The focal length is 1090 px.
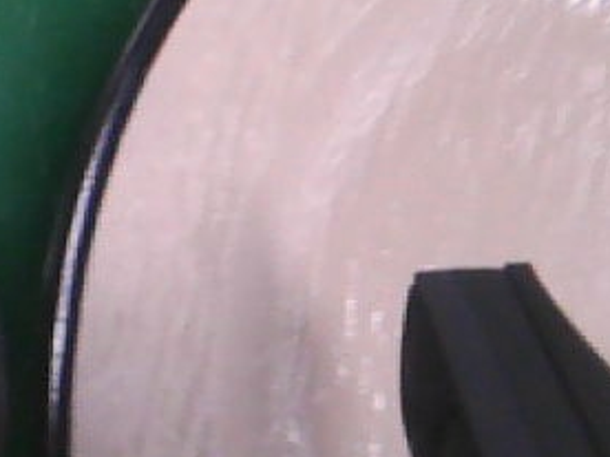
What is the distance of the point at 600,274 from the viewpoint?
22.3 centimetres

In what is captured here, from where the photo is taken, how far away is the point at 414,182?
201mm

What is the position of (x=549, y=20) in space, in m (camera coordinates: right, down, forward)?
(0.048, -0.041, 0.215)

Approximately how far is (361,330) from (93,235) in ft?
0.188

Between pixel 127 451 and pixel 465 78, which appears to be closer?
pixel 127 451

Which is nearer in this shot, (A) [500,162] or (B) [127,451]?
(B) [127,451]

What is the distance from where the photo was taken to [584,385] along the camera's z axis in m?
0.093

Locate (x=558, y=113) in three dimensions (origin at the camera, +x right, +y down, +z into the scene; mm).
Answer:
(49, -23, 218)

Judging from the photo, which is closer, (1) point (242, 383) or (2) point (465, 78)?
(1) point (242, 383)

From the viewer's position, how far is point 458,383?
94 millimetres

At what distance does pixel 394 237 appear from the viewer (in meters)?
0.198

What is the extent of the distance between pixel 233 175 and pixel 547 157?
0.236 feet

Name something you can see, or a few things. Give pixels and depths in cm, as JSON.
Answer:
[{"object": "cream disk", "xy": [566, 168], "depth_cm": 21.9}]

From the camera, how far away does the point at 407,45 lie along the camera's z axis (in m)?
0.198

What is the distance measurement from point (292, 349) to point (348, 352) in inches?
0.45

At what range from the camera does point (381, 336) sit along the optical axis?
0.196 meters

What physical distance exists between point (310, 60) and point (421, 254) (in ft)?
0.138

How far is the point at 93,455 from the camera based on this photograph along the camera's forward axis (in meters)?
0.157
